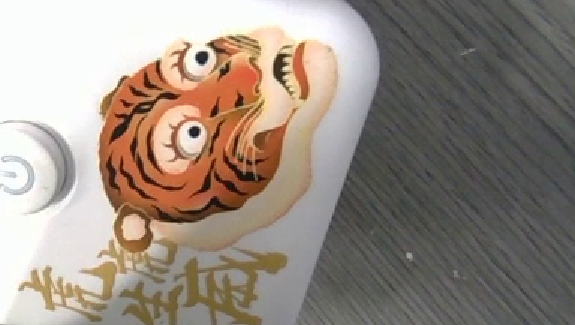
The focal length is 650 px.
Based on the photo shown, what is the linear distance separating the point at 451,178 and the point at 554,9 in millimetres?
41

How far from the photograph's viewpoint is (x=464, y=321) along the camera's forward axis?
173 millimetres

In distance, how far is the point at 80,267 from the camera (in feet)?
0.286

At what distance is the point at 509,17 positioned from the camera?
15.6 centimetres

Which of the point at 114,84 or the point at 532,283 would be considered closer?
the point at 114,84

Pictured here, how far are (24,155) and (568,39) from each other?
118 millimetres

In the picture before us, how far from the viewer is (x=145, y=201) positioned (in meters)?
0.085

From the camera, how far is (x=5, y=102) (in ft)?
0.263

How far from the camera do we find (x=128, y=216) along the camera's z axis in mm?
86

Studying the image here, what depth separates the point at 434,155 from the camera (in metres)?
0.168

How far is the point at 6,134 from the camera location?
0.260 feet

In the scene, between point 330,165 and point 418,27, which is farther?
point 418,27

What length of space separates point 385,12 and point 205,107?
94 mm

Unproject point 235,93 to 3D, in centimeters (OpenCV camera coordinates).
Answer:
(-0.7, -0.8, 8.3)

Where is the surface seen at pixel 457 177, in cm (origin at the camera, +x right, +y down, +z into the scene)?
(3.9, 0.4, 16.7)

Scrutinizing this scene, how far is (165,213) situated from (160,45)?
0.022 m

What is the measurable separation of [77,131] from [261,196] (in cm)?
2.6

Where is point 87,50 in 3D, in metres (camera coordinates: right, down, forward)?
(-0.025, -0.014, 0.080)

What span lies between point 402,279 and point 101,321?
0.342 feet

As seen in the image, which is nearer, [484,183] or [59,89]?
[59,89]

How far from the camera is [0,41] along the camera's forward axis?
7.8 centimetres
